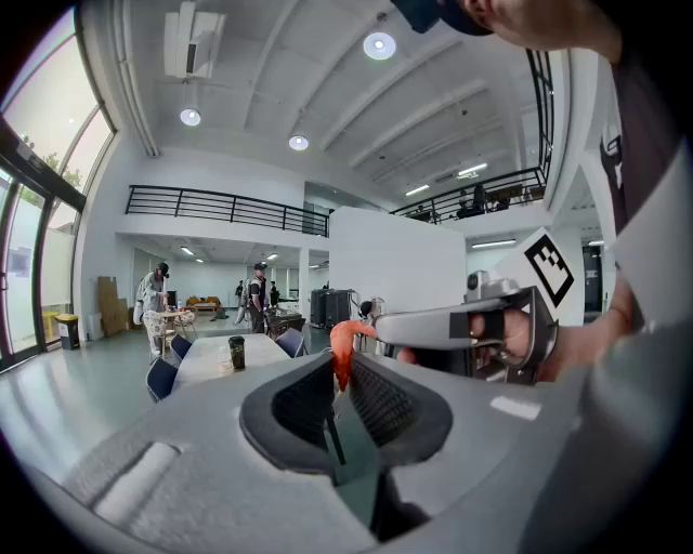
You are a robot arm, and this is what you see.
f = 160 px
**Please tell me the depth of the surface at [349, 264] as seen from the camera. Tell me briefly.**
Roughly 441 cm.

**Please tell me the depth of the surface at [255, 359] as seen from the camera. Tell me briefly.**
Roughly 91 cm.

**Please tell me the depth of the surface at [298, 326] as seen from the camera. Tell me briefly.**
Roughly 244 cm.

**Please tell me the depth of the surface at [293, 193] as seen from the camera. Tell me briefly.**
Roughly 489 cm.

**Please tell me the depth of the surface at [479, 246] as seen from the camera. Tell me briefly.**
Roughly 339 cm.

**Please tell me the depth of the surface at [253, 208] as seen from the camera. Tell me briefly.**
Roughly 415 cm.

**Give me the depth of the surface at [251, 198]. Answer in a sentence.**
It's 398 cm away.

